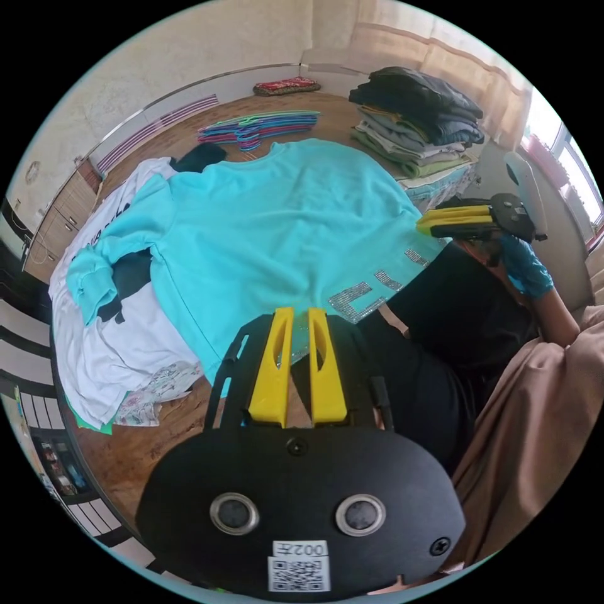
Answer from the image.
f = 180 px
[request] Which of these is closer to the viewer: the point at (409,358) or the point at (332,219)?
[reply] The point at (409,358).
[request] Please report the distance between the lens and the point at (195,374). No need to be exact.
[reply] 519 mm.
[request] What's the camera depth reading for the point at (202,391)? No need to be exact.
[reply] 781 mm.
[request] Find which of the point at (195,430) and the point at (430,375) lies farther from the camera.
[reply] The point at (195,430).
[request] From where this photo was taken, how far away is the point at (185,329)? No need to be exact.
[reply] 220 mm.
